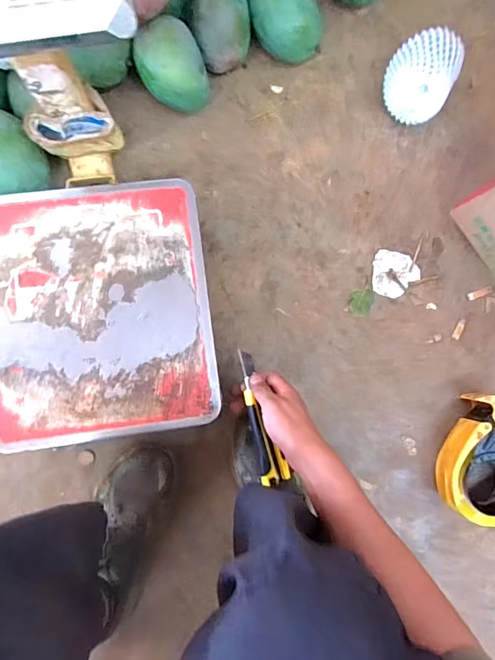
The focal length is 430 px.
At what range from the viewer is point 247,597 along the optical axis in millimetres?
206

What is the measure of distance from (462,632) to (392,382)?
0.368m

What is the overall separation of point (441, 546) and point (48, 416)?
1.913 ft

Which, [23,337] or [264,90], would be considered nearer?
[23,337]

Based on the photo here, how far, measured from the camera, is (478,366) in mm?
669

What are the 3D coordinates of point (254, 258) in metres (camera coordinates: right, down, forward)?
(0.012, -0.113, 0.673)

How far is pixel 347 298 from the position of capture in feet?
2.164

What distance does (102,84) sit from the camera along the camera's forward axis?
0.633 m

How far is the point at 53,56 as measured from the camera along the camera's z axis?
1.531 feet

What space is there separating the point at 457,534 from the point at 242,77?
2.569ft

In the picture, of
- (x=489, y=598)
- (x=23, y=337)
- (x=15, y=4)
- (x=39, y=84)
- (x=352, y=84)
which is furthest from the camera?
(x=352, y=84)

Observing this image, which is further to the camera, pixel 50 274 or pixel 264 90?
pixel 264 90

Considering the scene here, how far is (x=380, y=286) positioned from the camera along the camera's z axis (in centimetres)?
66.5

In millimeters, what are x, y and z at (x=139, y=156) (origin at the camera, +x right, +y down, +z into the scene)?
(-170, -273, 672)

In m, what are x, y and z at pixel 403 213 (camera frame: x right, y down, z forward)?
(0.253, -0.188, 0.689)

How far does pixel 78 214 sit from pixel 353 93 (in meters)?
0.482

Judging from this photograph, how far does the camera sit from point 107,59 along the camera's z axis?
1.958 ft

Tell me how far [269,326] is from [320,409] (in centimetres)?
14.8

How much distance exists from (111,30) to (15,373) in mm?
400

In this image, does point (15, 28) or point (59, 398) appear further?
point (59, 398)

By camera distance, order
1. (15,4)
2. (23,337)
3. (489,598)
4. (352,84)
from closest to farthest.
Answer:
(15,4)
(23,337)
(489,598)
(352,84)

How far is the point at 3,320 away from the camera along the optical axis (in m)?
0.547

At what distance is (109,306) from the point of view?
0.558m
